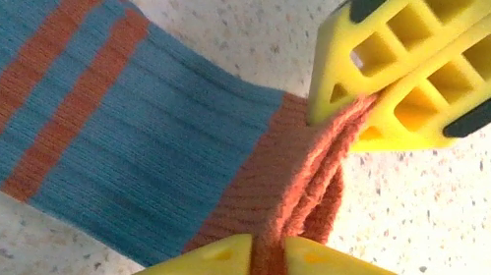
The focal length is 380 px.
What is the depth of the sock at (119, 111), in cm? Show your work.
Physical size ≈ 7.7 cm
Edges: (62, 218), (164, 31)
Size in the image = √((164 − 62)² + (218 − 31)²) = 213 px
Depth = focal length × physical size ÷ size in the image = 380 × 7.7 ÷ 213 = 13.7 cm
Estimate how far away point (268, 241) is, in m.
0.084
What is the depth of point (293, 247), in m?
0.082
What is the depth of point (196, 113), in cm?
15.0
